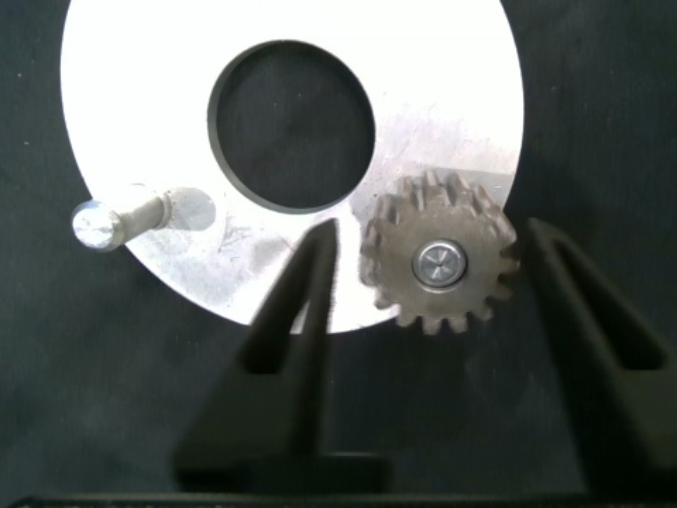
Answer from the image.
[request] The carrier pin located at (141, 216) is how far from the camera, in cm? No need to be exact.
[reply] That's 15 cm.
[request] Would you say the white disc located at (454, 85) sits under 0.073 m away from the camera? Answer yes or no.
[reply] no
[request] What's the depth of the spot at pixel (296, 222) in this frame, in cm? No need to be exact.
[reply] That's 15 cm.
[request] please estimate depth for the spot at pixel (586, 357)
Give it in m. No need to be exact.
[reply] Its depth is about 0.08 m.
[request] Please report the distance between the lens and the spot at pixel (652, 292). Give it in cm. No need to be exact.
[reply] Depth: 15 cm.
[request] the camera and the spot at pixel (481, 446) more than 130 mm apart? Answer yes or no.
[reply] yes
